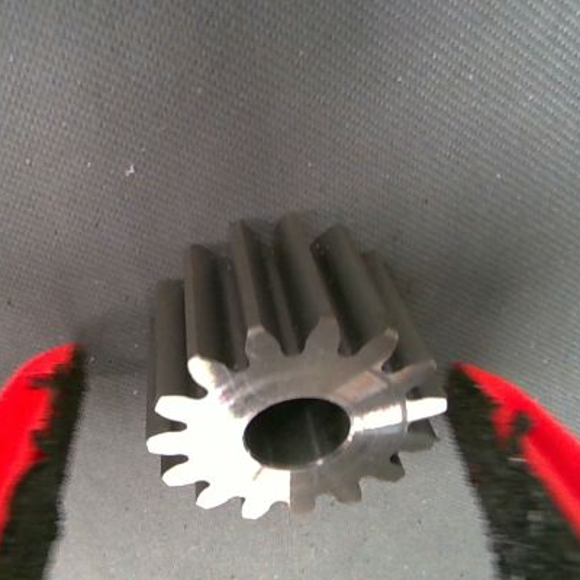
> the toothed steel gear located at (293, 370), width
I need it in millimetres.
41 millimetres
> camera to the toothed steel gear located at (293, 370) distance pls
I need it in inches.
2.9 inches
